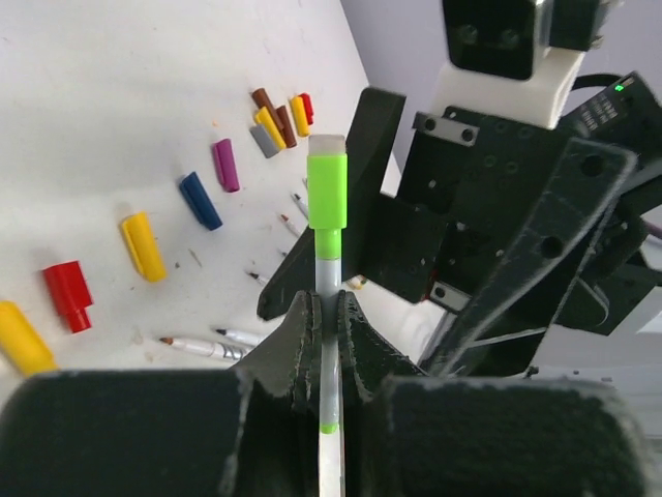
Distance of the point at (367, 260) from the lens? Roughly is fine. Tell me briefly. 22cm from the camera.
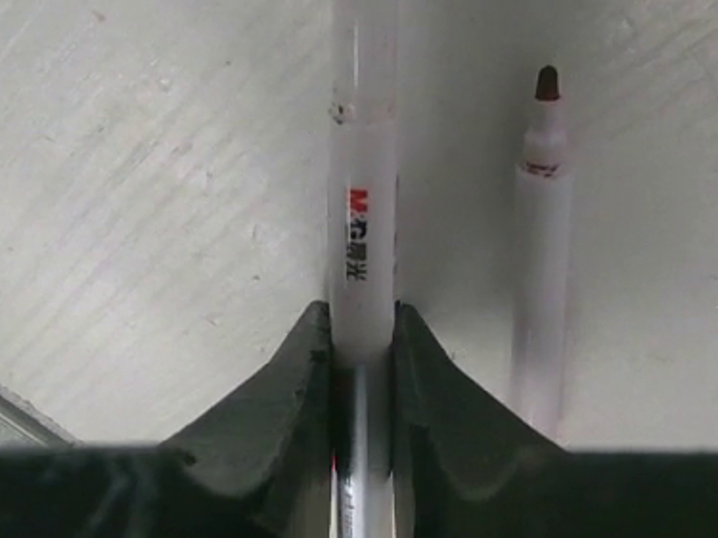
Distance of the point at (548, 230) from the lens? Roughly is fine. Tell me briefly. 13cm from the camera.
